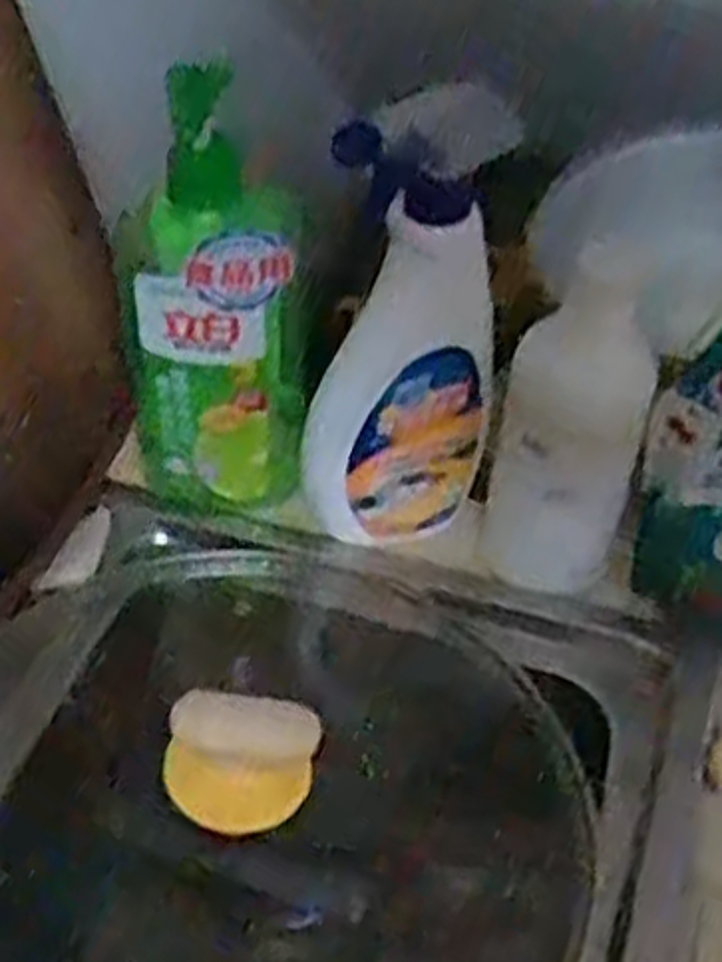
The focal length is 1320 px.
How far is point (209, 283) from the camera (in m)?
0.667
